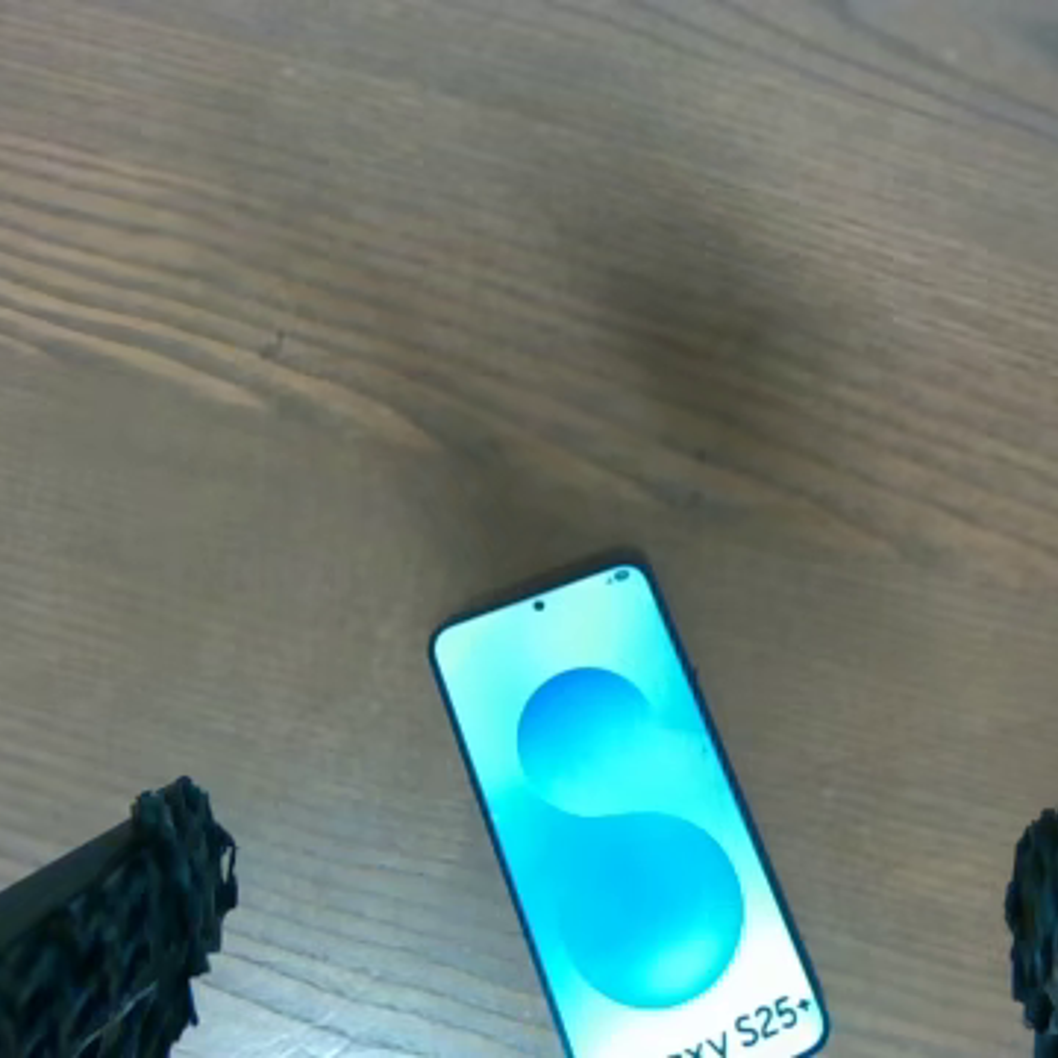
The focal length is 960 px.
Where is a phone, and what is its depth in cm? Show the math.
Pixel: (674, 965)
Opposite edges: (507, 875), (739, 793)
Span in pixels = √((739 − 507)² + (875 − 793)²) = 246 px
True span ≈ 7.4 cm
Distance = focal length × true span / span in pixels = 960 × 7.4 / 246 = 28.9 cm
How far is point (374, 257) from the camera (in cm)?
34.2
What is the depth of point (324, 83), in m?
0.360
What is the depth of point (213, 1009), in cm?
26.9
